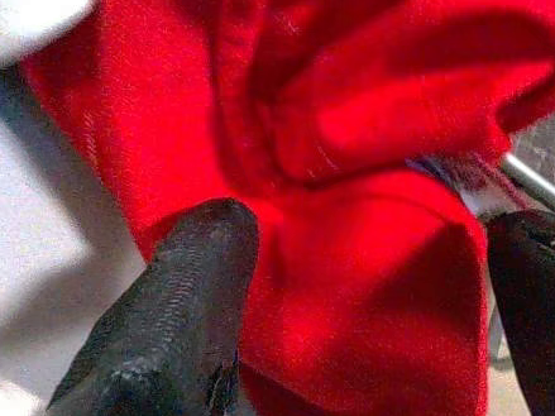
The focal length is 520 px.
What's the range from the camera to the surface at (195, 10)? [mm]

Somewhere near 111 mm.

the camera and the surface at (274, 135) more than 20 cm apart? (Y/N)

N

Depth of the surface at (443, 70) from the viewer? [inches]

It's about 3.7 in away.

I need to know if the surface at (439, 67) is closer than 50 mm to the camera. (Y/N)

N

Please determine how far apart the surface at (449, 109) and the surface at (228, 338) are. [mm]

~57 mm

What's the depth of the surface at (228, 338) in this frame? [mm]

The surface at (228, 338) sits about 85 mm away.

